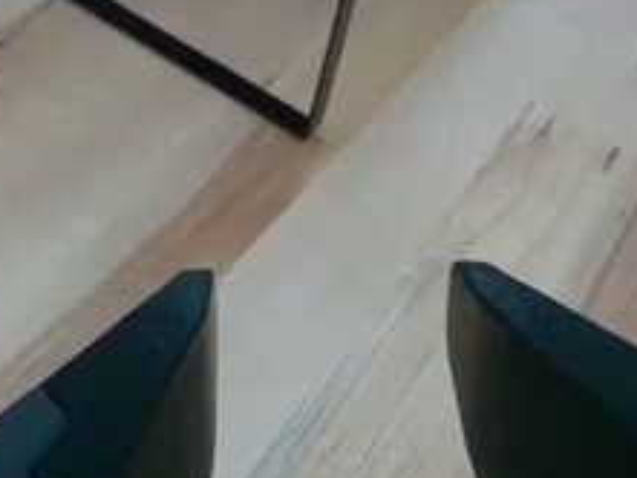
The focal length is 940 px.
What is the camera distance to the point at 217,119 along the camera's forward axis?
1.107ft

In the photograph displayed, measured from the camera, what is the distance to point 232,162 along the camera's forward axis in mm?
327

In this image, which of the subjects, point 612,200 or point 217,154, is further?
point 612,200

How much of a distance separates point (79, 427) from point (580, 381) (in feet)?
0.129

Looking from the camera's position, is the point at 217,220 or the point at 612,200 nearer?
the point at 217,220

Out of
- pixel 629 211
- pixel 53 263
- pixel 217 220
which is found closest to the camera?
pixel 53 263

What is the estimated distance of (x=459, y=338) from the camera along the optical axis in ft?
0.345

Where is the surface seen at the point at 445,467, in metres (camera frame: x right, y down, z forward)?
(0.035, 0.064, 0.277)

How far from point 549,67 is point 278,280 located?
168 mm

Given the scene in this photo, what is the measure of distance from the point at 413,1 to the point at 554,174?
4.07 inches

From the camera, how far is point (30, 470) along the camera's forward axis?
0.200 feet

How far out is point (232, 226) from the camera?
0.311 meters

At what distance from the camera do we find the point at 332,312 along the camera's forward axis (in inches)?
11.80

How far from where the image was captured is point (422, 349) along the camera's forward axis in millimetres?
299

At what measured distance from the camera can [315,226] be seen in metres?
0.319

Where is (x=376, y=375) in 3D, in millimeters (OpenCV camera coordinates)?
(17, 41, 290)

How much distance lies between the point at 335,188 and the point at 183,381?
0.830 feet

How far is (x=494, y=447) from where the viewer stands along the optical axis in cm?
9.5

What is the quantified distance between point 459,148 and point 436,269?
0.059 m

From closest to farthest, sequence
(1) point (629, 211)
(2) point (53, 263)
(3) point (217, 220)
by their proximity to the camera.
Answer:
(2) point (53, 263)
(3) point (217, 220)
(1) point (629, 211)

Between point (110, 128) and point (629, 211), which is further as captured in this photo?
point (629, 211)

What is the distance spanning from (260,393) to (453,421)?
5.8 centimetres

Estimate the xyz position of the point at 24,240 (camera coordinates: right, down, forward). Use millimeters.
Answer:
(-93, 0, 289)
